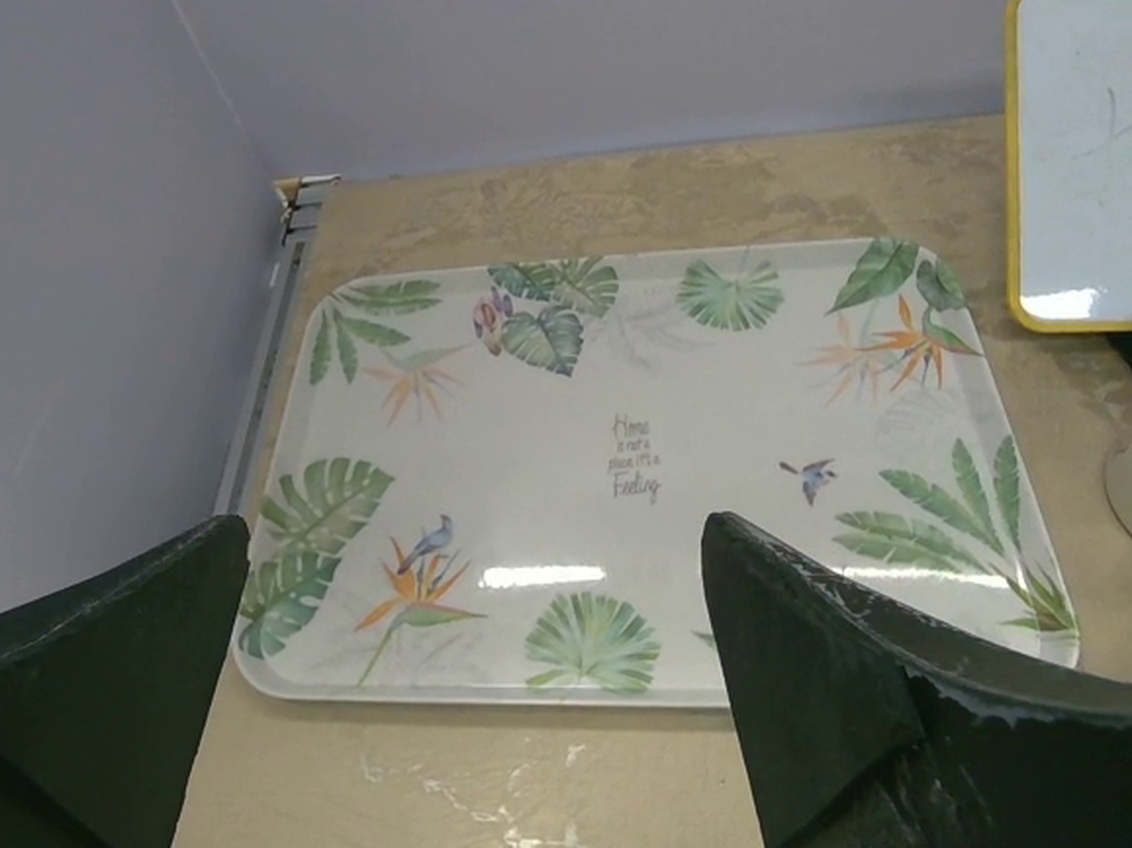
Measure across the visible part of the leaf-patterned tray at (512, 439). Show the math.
Actual span ≈ 44.7 cm
Edge pixels: (262, 510), (1016, 454)
Span in the image = √((1016 - 262)² + (510 - 454)²) = 756 px
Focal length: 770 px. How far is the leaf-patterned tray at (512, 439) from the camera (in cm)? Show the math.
Depth = focal length × actual span / span in the image = 770 × 44.7 / 756 = 45.5 cm
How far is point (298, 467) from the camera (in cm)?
51.0
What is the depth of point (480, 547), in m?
0.454
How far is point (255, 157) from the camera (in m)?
0.670
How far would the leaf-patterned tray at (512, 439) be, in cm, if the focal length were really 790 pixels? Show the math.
Depth = focal length × actual span / span in the image = 790 × 44.7 / 756 = 46.7 cm
